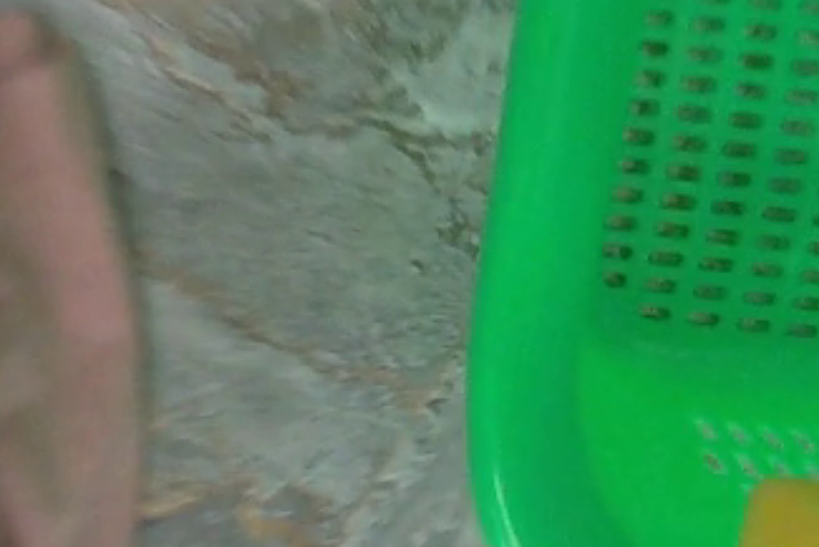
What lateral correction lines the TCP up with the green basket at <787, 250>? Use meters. 0.114 to the right
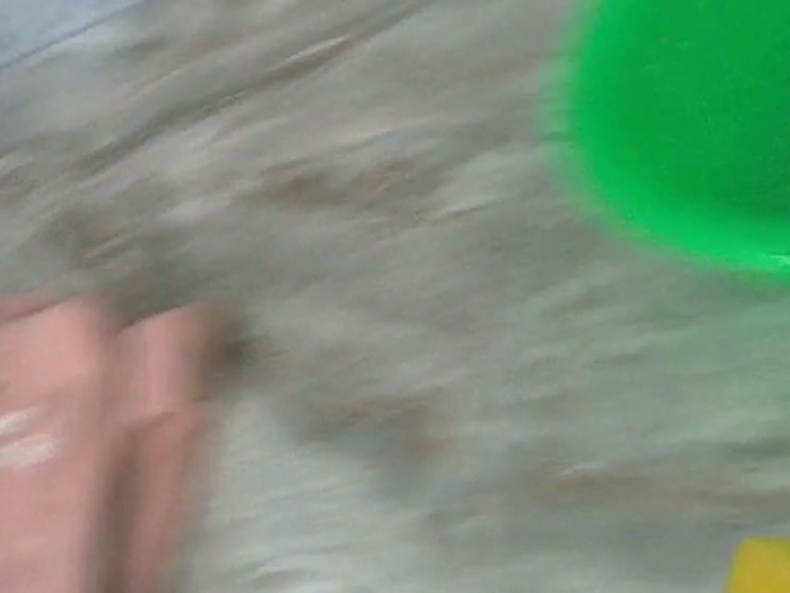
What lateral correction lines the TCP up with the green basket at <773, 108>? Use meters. 0.181 to the right
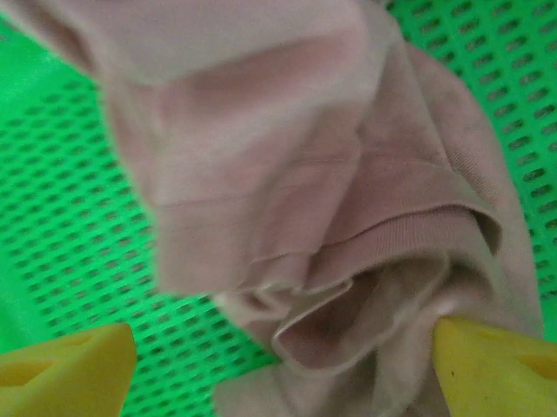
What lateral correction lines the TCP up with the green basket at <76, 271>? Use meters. 0.099 to the left
